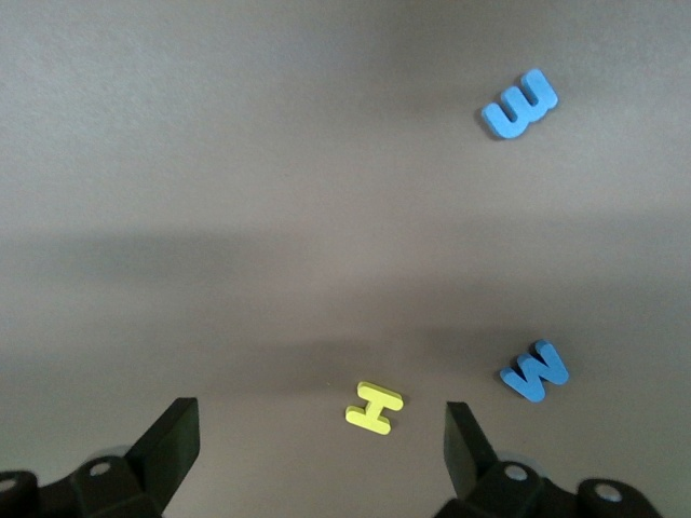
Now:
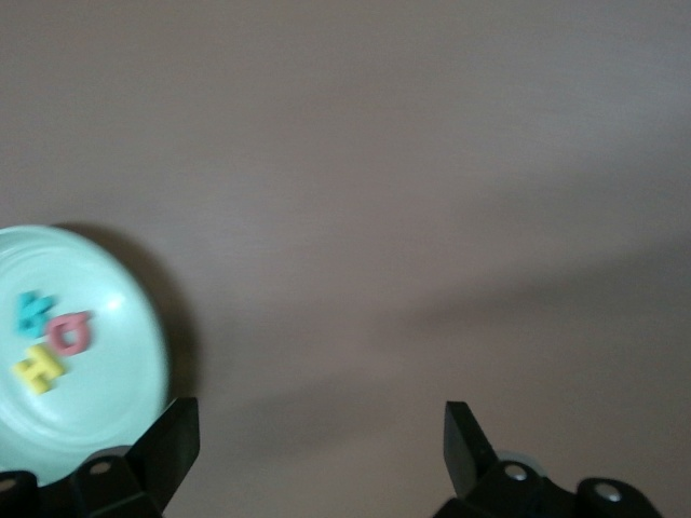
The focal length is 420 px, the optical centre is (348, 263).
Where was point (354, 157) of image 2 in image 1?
out of view
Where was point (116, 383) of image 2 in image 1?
out of view
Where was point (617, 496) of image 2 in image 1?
on the gripper
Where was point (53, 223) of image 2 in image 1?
out of view
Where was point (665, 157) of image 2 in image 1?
out of view
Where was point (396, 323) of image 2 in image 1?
out of view
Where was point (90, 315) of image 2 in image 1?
out of view
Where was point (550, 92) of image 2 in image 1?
out of view
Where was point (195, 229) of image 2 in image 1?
out of view
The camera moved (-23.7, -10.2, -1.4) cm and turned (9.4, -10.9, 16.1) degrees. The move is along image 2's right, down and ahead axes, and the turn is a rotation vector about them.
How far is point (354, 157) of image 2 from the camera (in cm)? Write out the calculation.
Same point in image 1: out of view, so can't triangulate
Estimated depth ≈ 28.2 cm
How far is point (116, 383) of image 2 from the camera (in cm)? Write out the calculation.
Same point in image 1: out of view, so can't triangulate
Estimated depth ≈ 31.6 cm
